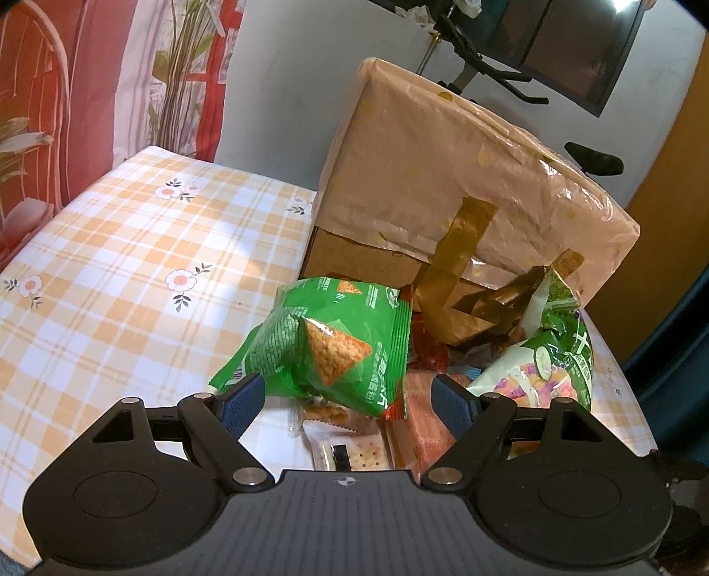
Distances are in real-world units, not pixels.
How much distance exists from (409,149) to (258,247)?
21.2 centimetres

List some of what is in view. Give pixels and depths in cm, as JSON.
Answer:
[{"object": "box", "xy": [465, 186], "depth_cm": 21.8}, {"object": "green triangle-chip bag", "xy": [328, 346], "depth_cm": 20.3}, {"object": "cracker pack", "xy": [350, 452], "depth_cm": 20.5}]

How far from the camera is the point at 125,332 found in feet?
0.74

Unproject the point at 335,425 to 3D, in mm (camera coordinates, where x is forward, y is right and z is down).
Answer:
(221, -8, 88)

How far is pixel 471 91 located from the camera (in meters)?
1.29

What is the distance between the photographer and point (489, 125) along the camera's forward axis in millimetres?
187

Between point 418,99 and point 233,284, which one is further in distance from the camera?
point 233,284

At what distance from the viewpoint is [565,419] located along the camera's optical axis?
0.08m

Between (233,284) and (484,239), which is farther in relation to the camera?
(233,284)

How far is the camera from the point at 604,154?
77.5 centimetres

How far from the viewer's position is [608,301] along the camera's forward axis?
2.244ft

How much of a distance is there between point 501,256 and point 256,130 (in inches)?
45.25

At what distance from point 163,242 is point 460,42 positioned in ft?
4.20

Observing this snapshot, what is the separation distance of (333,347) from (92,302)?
0.22 m

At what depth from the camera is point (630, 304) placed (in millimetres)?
627

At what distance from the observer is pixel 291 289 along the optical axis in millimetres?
238

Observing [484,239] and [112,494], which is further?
[484,239]

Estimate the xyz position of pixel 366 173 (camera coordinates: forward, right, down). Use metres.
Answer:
(0.219, 0.014, -0.088)
